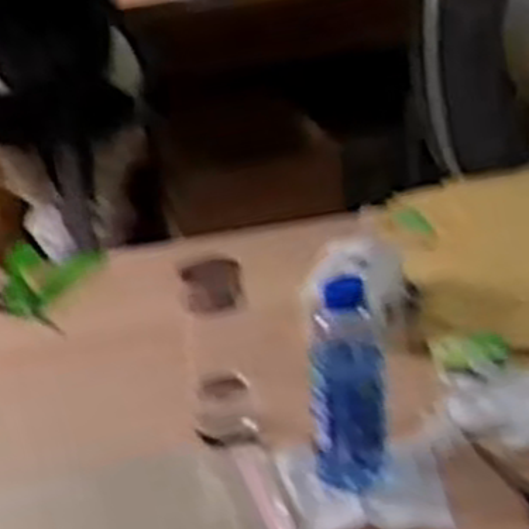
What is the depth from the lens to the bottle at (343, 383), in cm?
101.1
